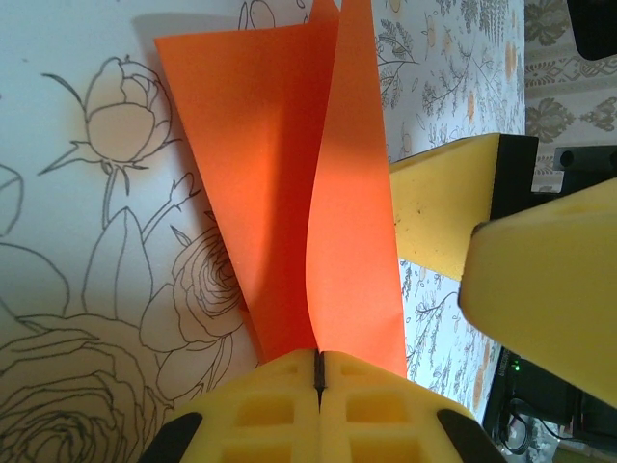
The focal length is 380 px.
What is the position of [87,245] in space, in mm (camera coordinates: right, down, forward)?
(-38, 2, 62)

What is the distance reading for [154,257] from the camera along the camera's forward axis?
0.238ft

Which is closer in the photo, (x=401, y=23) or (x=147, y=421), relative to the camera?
(x=147, y=421)

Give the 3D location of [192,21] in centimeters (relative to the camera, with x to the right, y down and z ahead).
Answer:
(-2.5, -4.3, 7.7)

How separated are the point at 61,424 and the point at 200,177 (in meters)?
0.05

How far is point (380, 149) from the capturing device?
0.354ft

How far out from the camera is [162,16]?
0.07 m

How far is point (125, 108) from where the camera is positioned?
0.07 metres

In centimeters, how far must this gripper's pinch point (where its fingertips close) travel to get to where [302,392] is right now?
2.5

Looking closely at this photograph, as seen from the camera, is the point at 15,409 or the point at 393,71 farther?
the point at 393,71

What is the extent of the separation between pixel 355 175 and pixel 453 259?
0.190ft

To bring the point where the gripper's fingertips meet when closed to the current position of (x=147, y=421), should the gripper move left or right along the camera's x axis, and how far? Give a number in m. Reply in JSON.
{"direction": "left", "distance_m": 0.034}

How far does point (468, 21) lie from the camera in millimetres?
254

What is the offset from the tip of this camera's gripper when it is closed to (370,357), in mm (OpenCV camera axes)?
(17, 6, 26)

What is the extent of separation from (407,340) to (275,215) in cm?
12.5

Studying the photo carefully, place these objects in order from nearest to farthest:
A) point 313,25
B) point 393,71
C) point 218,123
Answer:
point 218,123 → point 313,25 → point 393,71

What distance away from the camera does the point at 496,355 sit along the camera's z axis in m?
0.42

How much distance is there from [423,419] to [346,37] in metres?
0.09

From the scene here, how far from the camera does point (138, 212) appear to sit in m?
0.07

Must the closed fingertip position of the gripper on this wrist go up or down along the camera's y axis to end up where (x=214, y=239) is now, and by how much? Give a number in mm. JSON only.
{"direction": "up", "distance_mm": 33}

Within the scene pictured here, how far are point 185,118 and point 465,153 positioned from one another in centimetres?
9.7

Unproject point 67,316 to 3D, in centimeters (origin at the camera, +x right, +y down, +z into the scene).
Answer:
(-4.0, 1.4, 6.0)

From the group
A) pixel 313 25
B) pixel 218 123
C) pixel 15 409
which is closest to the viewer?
pixel 15 409

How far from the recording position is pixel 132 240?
0.07m

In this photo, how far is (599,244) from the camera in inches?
1.75

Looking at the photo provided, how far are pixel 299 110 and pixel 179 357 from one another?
64 millimetres
